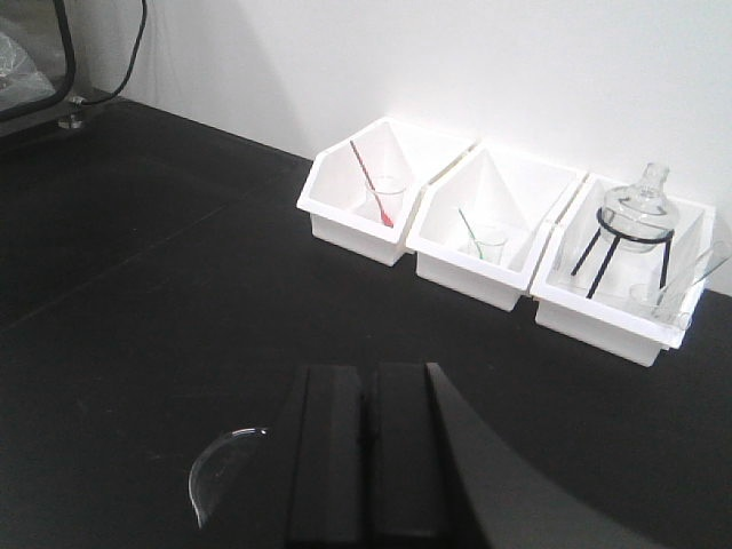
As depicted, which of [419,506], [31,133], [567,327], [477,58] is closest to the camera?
[419,506]

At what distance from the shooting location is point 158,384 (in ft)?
1.819

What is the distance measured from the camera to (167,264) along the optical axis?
0.723 metres

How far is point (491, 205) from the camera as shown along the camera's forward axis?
852mm

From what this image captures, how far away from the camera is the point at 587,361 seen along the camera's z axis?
0.634 metres

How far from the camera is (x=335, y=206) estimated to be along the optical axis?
2.654 feet

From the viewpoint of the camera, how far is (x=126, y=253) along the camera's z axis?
0.738 metres

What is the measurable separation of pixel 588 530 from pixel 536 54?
2.521 ft

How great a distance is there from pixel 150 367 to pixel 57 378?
8.5 cm

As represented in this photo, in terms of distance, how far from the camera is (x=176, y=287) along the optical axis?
0.685 m

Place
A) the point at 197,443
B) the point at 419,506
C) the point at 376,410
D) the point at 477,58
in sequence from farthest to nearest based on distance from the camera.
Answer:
the point at 477,58, the point at 197,443, the point at 376,410, the point at 419,506

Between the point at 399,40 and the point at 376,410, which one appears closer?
the point at 376,410

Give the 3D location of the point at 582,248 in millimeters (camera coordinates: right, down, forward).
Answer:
(280, -10, 737)

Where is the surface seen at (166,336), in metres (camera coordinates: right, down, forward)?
(-0.217, 0.087, 0.612)

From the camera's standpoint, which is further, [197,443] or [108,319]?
[108,319]

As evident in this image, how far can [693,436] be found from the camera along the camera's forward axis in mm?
558

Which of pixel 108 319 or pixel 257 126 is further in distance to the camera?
pixel 257 126

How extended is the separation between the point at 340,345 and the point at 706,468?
37.0cm

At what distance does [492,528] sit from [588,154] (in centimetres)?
78.4

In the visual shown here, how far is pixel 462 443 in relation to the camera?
87mm

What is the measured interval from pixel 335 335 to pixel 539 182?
38.6cm

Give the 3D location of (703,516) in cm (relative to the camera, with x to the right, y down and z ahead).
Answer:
(28.7, 22.3, 48.5)

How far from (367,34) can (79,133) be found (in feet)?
1.862
